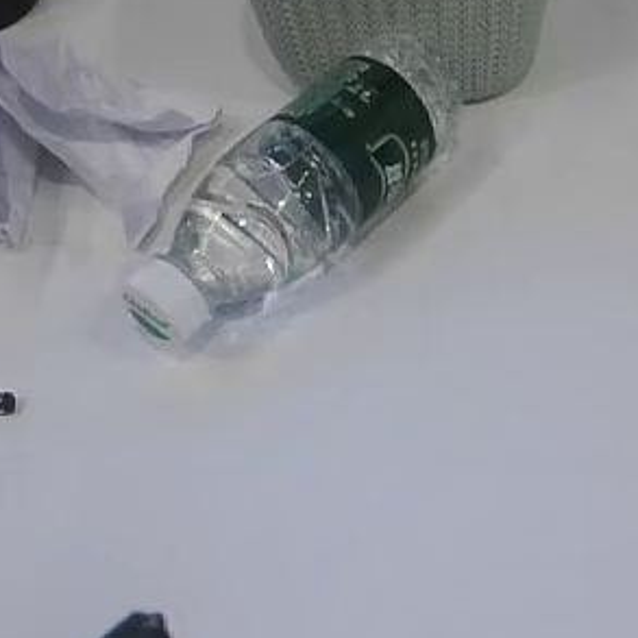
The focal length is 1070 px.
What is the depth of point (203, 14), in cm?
60.0
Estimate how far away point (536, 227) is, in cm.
47.9
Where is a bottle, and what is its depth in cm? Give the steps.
Location: (325, 168)
Endpoints: (244, 140), (336, 253)
Span in pixels = sqrt((336 - 244)^2 + (253 - 140)^2) = 146 px
Physical span ≈ 5.8 cm
Depth = focal length * physical span / span in pixels = 1070 * 5.8 / 146 = 42.5 cm
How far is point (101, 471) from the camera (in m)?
0.409
